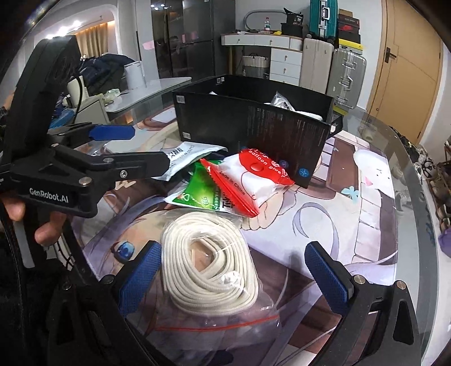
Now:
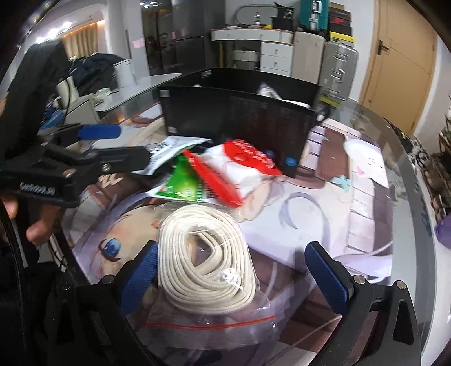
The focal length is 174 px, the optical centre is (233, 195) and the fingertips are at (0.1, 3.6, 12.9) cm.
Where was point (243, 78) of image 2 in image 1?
[257, 87]
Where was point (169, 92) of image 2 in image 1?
[185, 98]
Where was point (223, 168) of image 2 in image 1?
[240, 178]
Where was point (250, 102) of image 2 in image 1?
[265, 113]
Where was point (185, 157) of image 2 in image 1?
[202, 165]
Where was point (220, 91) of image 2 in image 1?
[236, 100]
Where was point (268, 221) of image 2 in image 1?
[281, 229]
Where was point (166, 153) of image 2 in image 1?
[182, 160]
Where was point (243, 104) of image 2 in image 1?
[258, 114]
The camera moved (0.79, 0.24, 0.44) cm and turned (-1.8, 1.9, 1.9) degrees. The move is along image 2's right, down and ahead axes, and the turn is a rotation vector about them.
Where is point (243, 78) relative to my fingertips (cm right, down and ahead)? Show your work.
Match in image 1: (257, 87)
Lens distortion: too large to triangulate
Depth by eye: about 21.9 cm
Right of the camera: about 1.5 cm
Down from the camera: about -17.6 cm
From the fingertips = (right, down, depth) - fingertips = (1.5, -17.6, 21.9) - (0.1, 3.6, 12.9) = (1.4, -21.2, 9.0) cm
Between the fingers? no
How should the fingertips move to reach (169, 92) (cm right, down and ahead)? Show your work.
Match in image 1: (185, 98)
Lens distortion: too large to triangulate
Depth by eye: about 15.9 cm
Right of the camera: about -7.2 cm
Down from the camera: about -11.5 cm
From the fingertips = (right, down, depth) - fingertips = (-7.2, -11.5, 15.9) - (0.1, 3.6, 12.9) = (-7.3, -15.1, 3.0) cm
Between the fingers? no
